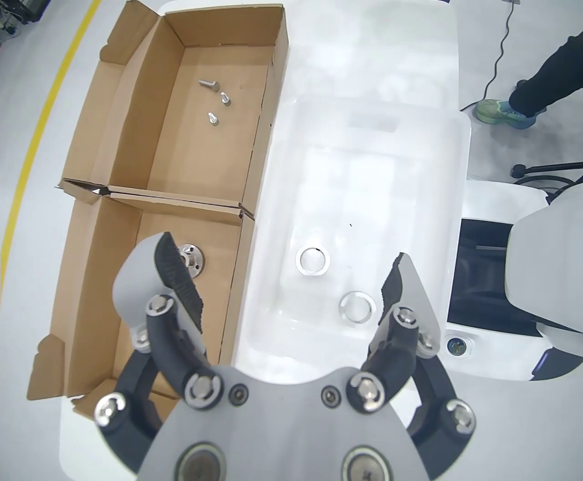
In this image, the depth of the metal flange at pixel (191, 256) is roughly 0.339 m.
In this image, the depth of the spot at (307, 324) is roughly 0.315 m.
In this image, the depth of the spot at (246, 381) is roughly 0.061 m.
In this image, the depth of the spot at (499, 269) is roughly 0.610 m.
In this image, the depth of the spot at (405, 137) is roughly 0.306 m.
In this image, the depth of the spot at (133, 13) is roughly 0.339 m.
A string stretched from the spot at (405, 137) to the metal flange at pixel (191, 256) would measure 0.364 m.
